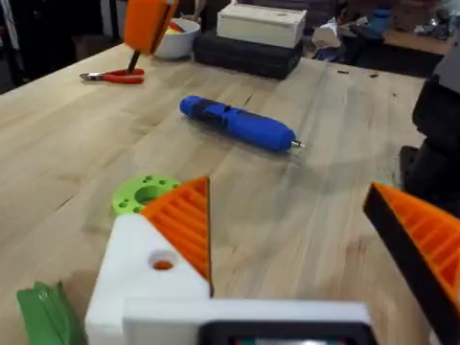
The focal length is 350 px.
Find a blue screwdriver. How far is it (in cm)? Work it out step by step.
Pixel: (238, 123)
Edges: (179, 104), (300, 144)
Span in pixels = √((300 − 179)² + (144 − 104)²) = 127 px
Physical span ≈ 21.5 cm
Distance from the camera = focal length × physical span ÷ span in pixels = 350 × 21.5 ÷ 127 = 59.3 cm
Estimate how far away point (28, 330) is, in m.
0.268
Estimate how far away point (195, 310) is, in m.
0.101
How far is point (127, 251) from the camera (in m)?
0.136
